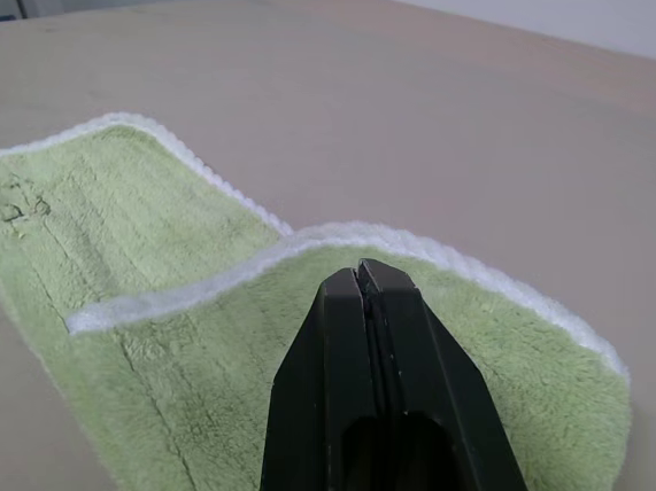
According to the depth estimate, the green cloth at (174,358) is 0.113 m from the camera.
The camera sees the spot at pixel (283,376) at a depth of 0.064 m.
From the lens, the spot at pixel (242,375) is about 0.108 m away.
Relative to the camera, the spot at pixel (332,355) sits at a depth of 0.065 m.
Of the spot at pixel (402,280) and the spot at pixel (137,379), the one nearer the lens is the spot at pixel (402,280).
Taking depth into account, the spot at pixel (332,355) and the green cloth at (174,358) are 0.064 m apart.
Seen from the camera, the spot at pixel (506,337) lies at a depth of 0.112 m.
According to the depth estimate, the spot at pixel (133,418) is 0.100 m from the camera.
